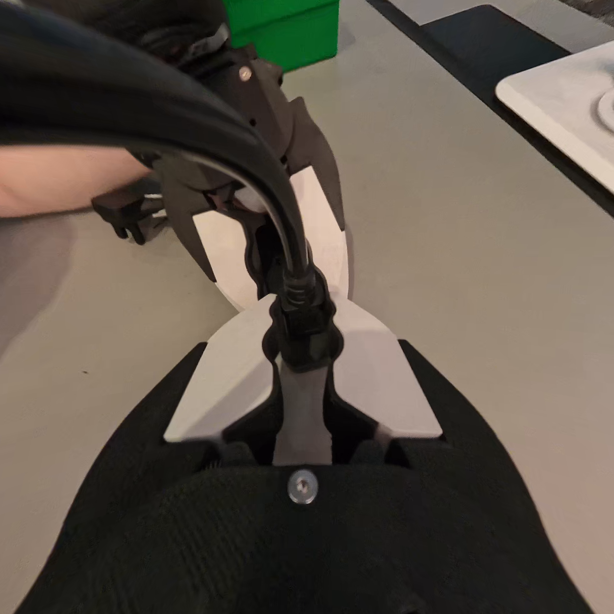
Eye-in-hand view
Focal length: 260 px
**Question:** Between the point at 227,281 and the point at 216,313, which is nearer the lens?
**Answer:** The point at 227,281

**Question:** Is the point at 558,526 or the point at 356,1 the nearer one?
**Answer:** The point at 558,526

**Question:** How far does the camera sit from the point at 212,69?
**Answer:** Roughly 12.6 centimeters

